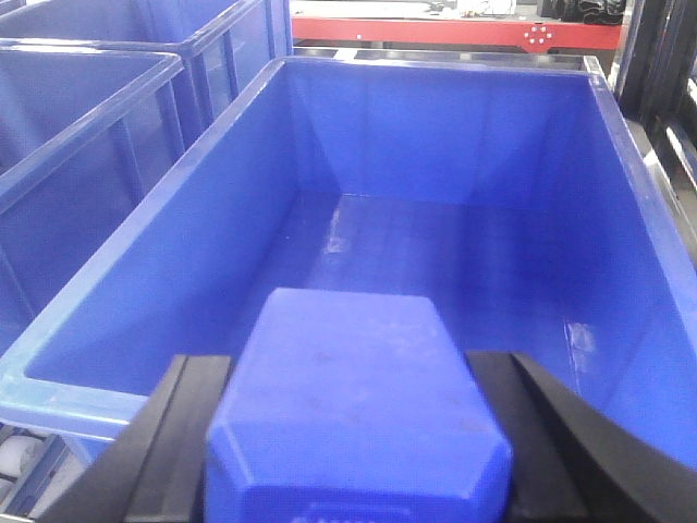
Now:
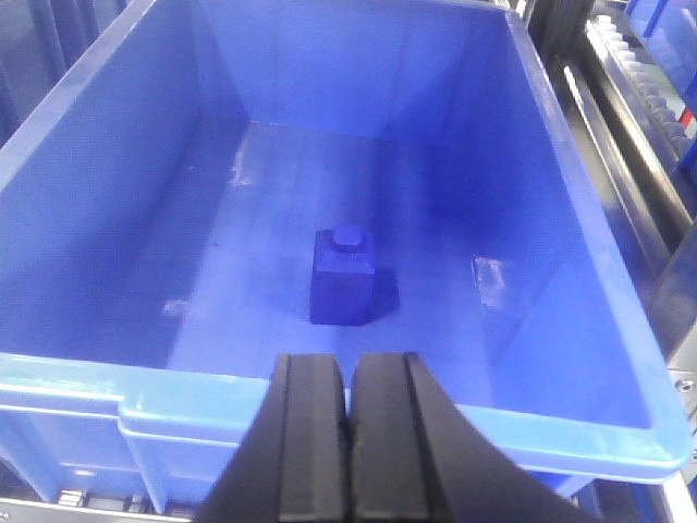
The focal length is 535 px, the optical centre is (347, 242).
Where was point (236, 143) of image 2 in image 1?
[329, 214]
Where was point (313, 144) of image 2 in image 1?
[400, 212]
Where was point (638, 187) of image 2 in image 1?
out of view
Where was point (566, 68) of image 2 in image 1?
[669, 128]
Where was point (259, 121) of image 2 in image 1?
[351, 193]
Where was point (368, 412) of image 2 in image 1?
moved
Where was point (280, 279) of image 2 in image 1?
hidden
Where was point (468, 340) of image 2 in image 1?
hidden
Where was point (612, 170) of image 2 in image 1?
out of view
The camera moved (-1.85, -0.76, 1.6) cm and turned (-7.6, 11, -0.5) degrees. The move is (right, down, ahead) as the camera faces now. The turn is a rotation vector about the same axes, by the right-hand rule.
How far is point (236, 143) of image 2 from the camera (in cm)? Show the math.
In image 1: (329, 214)
Lens distortion: small
Without the rotation = (329, 214) rotated by (7.6, -11, 0.5) degrees = (223, 139)
Parallax in x = 223 − 236 = -13 px
Pixels from centre = 223 − 347 = -124 px
Depth = (focal length × move right − pixels from centre × move ahead) / parallax = (535 × (-1.85) − (-124) × 1.6) / (-13) = (-989.75 − (-198.4)) / (-13) = -791.35 / (-13) = 60.9 cm
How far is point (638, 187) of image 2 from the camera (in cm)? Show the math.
In image 1: out of view, so can't triangulate
Estimated depth ≈ 63.2 cm
